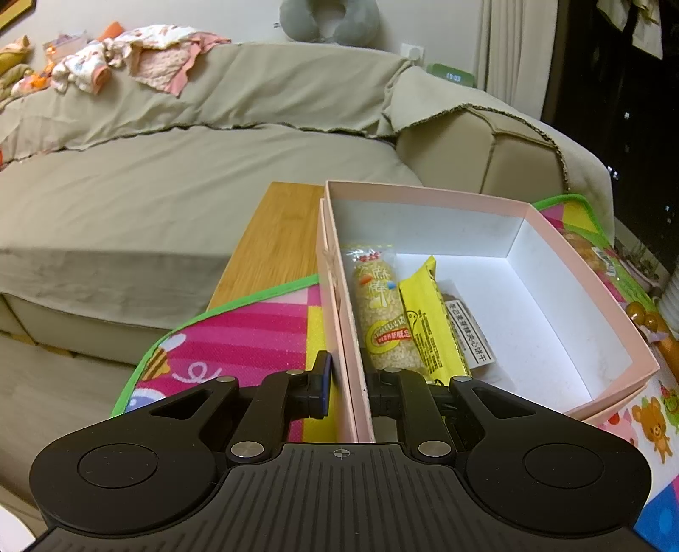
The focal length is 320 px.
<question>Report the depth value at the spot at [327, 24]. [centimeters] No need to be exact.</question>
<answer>80 centimeters.</answer>
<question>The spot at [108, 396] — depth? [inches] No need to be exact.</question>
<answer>22 inches.</answer>
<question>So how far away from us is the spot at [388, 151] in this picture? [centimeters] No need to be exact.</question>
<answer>78 centimeters.</answer>
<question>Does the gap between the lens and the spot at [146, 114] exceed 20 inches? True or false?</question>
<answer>True.</answer>
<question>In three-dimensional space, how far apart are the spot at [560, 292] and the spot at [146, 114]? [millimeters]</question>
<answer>1116 millimeters.</answer>
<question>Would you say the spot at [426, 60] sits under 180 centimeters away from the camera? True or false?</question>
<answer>True.</answer>
